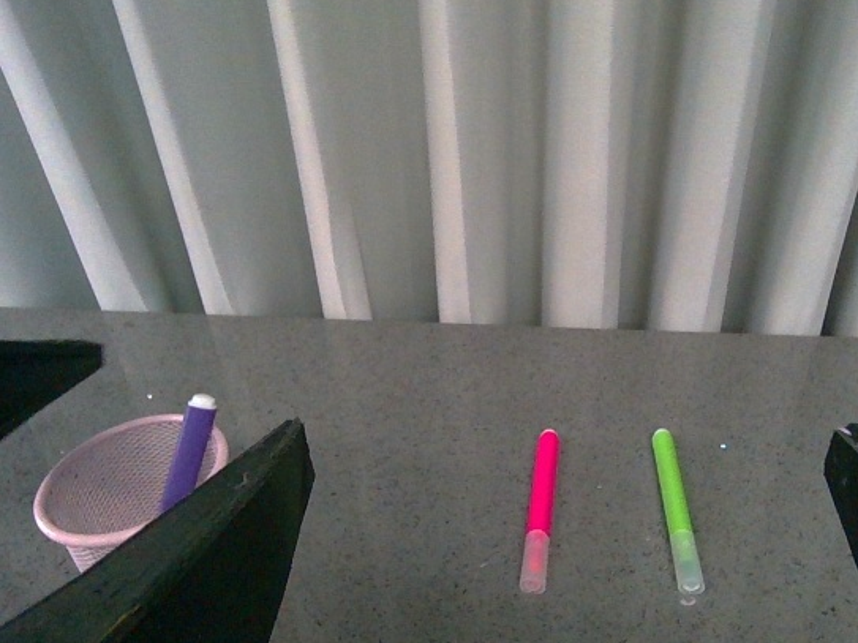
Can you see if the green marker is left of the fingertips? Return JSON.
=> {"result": false}
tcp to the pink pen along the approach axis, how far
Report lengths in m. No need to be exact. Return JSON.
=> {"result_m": 0.26}
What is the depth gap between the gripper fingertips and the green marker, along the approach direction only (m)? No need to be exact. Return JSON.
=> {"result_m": 0.23}
